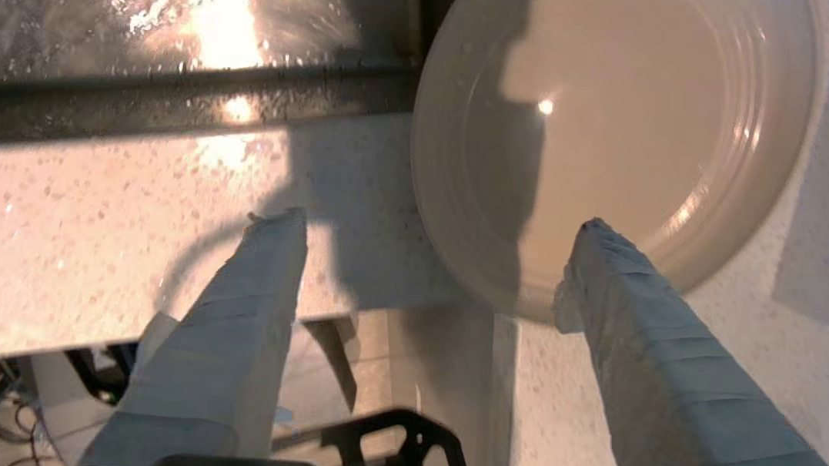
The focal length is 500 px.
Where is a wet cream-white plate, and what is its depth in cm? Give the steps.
Pixel: (617, 91)
Edges: (412, 151), (798, 151)
Size in the image = 798 - 412 = 386 px
Physical size ≈ 18.5 cm
Distance from the camera = focal length · physical size / size in the image = 500 · 18.5 / 386 = 24.0 cm
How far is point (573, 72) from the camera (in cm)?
23.9
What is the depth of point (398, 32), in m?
0.414
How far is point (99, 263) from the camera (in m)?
0.235
